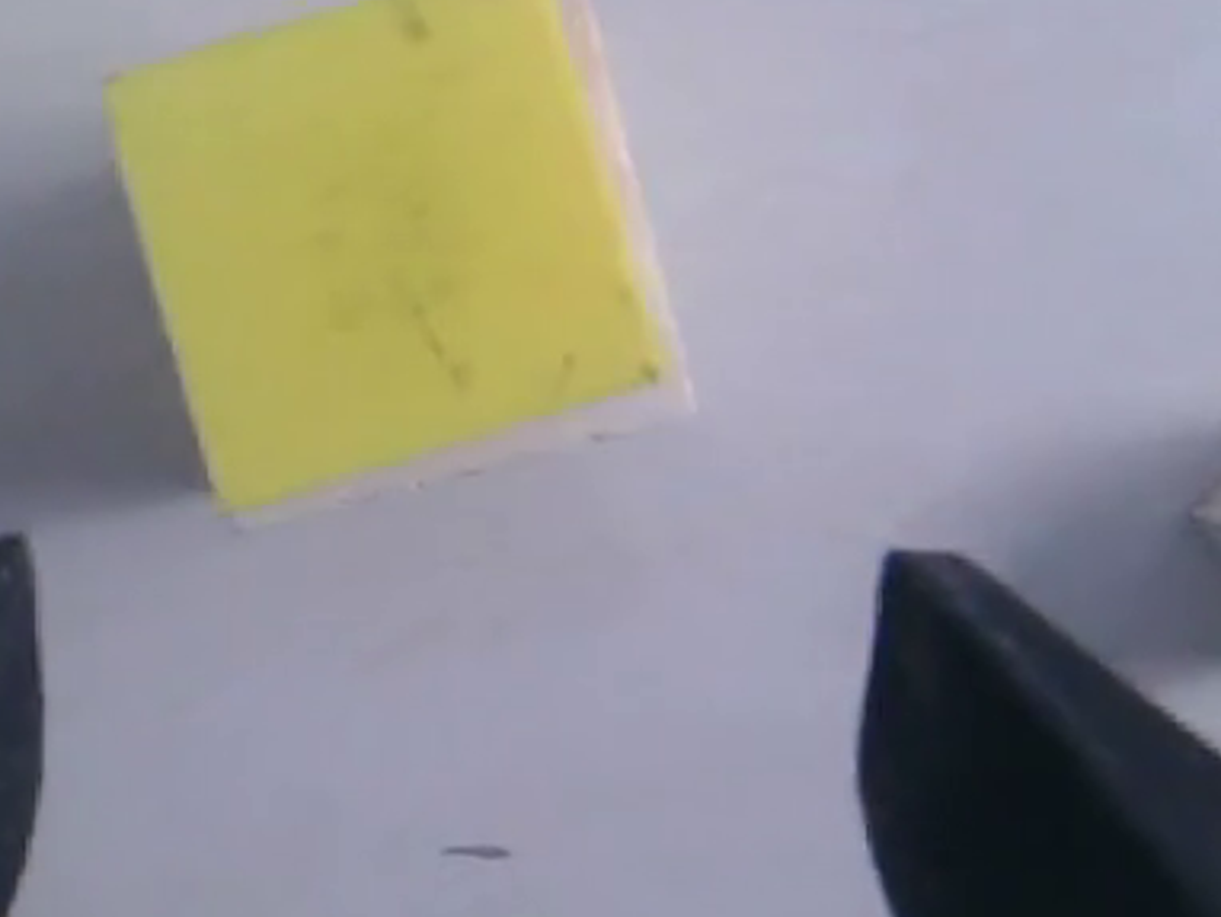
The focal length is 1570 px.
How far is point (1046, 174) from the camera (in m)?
0.34
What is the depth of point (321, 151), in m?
0.20
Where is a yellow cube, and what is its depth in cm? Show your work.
Pixel: (385, 193)
Edges: (162, 298), (629, 174)
Apparent size = sqrt((629 - 162)**2 + (298 - 174)**2) = 483 px
Actual size ~ 6.2 cm
Depth = focal length * actual size / apparent size = 1570 * 6.2 / 483 = 20.2 cm
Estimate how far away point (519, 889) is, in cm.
33.3
